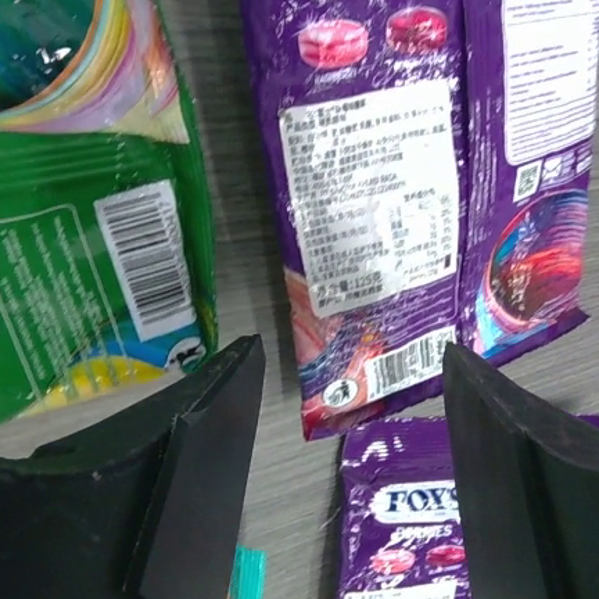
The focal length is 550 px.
I need to center on the green packet at (63, 222). Shift left or right? Use a full sentence. Compared with the jaws, the green packet at (63, 222) is off to the left.
I need to center on the pink-purple packet at (433, 221). Shift left or right? Use a full sentence. Compared with the jaws, the pink-purple packet at (433, 221) is off to the right.
how far is the hand from the purple packet at (352, 33) at the finger tips
Use a full sentence. The Euclidean distance from the gripper fingertips to the purple packet at (352, 33) is 0.080 m.
distance from camera to the pink-purple packet at (433, 221)? Use a full sentence. The pink-purple packet at (433, 221) lies at roughly 0.160 m from the camera.
